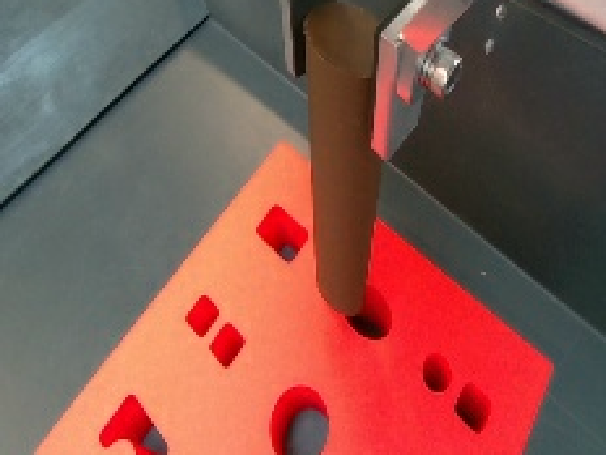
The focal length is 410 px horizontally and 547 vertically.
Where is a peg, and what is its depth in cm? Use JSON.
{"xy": [335, 181], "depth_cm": 17.2}
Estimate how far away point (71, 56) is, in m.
0.422
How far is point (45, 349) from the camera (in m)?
0.328
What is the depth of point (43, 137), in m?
0.408
